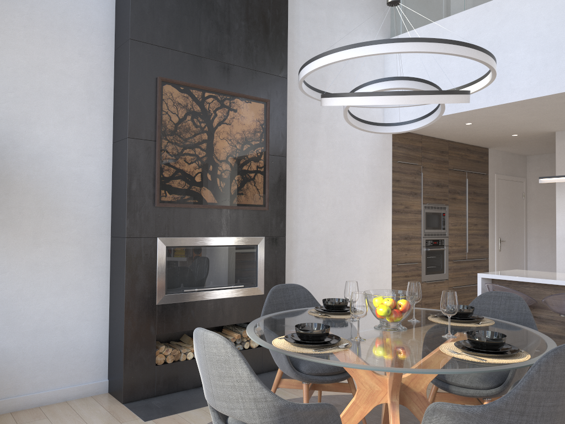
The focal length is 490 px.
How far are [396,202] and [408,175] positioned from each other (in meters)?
0.43

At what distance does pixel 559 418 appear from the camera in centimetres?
178

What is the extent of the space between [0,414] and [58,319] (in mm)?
697

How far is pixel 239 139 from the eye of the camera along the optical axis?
4.18 meters

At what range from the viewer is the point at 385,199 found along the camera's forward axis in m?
5.88

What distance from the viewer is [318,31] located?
5237mm

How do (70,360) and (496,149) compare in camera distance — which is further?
(496,149)

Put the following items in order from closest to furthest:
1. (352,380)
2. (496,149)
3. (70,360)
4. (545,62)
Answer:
(352,380)
(70,360)
(545,62)
(496,149)

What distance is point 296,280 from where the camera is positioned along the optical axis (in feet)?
16.4

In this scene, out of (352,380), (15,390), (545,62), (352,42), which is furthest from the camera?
(352,42)

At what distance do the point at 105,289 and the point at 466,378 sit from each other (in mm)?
2647

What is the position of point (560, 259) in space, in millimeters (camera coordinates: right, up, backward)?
(3388, -582, -5968)

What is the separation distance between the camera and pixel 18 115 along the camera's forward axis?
3.44 m

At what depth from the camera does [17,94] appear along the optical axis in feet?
11.3

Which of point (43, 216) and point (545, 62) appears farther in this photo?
point (545, 62)

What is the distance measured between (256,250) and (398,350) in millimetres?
2349

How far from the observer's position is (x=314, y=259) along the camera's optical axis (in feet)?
16.9

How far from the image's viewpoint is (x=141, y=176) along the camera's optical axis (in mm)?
3656

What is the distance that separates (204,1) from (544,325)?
419 cm

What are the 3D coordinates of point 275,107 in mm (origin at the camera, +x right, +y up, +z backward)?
(-63, 947, -4455)

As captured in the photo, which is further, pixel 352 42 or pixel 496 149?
pixel 496 149

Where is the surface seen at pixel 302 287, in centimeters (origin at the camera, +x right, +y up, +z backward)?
(14, -54, -349)

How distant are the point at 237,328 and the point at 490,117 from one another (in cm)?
351
